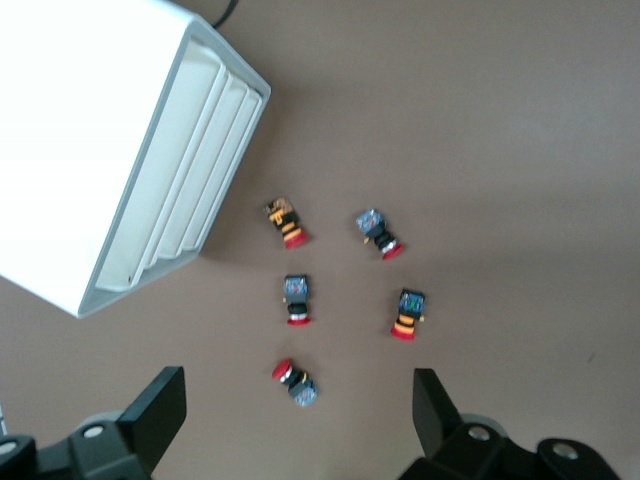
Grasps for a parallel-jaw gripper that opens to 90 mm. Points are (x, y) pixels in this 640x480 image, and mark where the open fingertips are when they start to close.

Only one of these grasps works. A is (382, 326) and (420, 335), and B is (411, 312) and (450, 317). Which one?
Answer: A

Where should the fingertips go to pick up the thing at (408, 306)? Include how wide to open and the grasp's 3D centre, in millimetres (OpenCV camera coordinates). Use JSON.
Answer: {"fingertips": [[389, 308], [424, 316]], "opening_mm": 55, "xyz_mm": [133, 108, 614]}

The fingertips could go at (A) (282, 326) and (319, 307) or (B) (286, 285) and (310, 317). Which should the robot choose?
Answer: A

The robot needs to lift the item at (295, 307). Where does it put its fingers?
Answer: [[281, 298], [314, 298]]

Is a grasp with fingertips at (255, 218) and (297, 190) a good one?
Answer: Yes

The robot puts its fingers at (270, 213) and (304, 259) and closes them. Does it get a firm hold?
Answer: No

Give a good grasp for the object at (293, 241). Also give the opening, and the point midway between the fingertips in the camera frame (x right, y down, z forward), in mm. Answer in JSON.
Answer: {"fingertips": [[273, 230], [301, 213]], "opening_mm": 52, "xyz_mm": [-55, -35, 603]}

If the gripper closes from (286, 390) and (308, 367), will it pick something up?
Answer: Yes

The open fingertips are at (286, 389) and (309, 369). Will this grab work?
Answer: Yes

